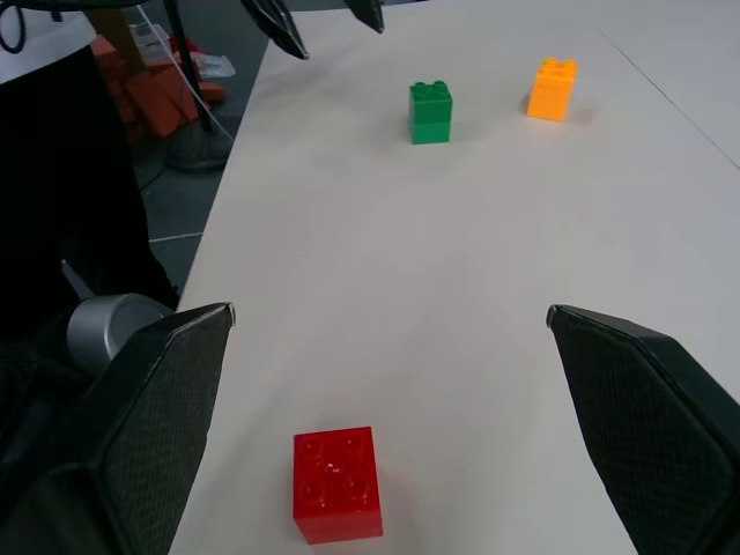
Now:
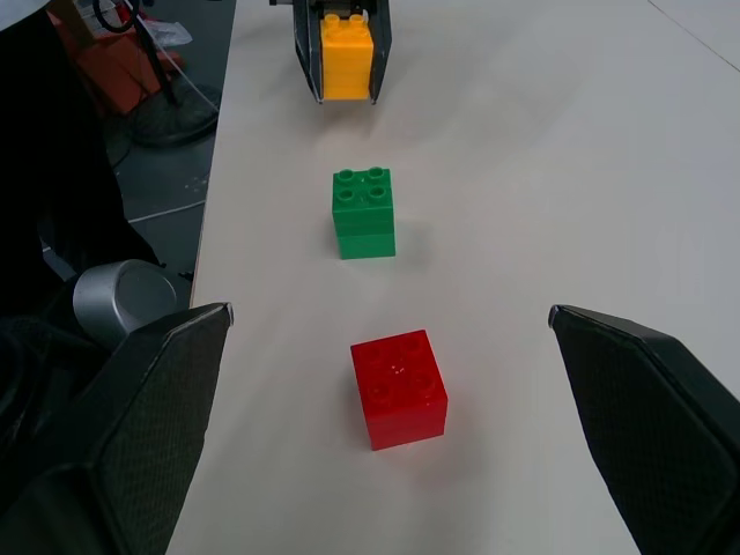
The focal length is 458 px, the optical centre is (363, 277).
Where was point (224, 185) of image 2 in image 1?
[220, 239]
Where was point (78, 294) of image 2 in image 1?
[73, 323]
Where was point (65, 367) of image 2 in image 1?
[44, 399]
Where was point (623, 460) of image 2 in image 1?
on the gripper
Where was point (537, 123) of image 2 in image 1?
[532, 208]
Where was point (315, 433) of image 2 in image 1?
[256, 513]
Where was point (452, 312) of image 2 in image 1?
[415, 400]
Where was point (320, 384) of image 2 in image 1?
[271, 461]
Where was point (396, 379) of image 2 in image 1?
[331, 479]
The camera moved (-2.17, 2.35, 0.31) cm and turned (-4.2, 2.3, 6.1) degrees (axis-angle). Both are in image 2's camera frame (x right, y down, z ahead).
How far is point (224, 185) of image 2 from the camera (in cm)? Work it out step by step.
Same point in image 1: (220, 239)
Lens distortion: small
Without the rotation = (220, 239) rotated by (4.2, -2.3, -6.1) degrees = (193, 221)
Parallax in y = 221 - 185 = 36 px
Pixels from centre = 221 - 277 = -56 px
Depth = (focal length * move down - pixels from centre * move ahead) / parallax = (458 * 2.35 - (-56) * 0.31) / 36 = (1076.3 - (-17.36)) / 36 = 1093.66 / 36 = 30.4 cm
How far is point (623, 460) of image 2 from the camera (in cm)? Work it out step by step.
Same point in image 1: it moves with the camera, so can't triangulate
Estimated depth ≈ 7.4 cm
